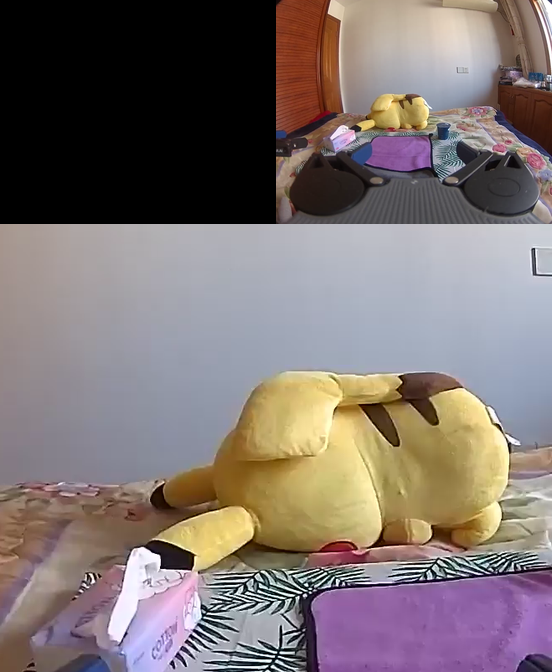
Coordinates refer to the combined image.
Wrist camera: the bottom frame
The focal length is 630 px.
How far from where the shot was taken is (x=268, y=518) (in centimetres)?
73.1

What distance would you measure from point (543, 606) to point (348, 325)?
4.205ft

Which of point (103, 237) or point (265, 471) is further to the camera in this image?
point (103, 237)

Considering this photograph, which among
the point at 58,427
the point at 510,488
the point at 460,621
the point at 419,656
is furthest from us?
the point at 58,427

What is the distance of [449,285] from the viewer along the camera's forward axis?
5.475 feet

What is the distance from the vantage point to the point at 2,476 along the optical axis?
1.852 meters

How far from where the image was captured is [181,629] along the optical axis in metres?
0.504

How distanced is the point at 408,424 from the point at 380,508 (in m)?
0.112

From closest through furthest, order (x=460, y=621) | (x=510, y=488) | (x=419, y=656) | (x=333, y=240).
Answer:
(x=419, y=656)
(x=460, y=621)
(x=510, y=488)
(x=333, y=240)

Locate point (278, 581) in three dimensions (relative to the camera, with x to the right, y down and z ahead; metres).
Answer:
(0.003, 0.138, 0.637)

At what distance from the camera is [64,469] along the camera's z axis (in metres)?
1.835

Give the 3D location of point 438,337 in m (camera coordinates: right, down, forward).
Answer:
(0.453, -0.316, 1.705)

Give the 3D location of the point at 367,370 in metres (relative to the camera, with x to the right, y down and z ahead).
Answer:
(0.256, -0.220, 1.733)

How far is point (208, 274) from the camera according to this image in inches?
66.64

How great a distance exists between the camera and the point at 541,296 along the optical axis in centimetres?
166.0

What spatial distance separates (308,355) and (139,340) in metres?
0.482

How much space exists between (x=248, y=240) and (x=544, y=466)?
1053mm

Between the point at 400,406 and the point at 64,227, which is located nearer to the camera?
the point at 400,406

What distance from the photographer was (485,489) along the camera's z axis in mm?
749

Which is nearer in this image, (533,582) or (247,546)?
(533,582)

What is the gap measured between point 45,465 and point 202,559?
1.319 meters

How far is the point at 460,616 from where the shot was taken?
52.2 cm

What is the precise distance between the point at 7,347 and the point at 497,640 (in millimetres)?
1695
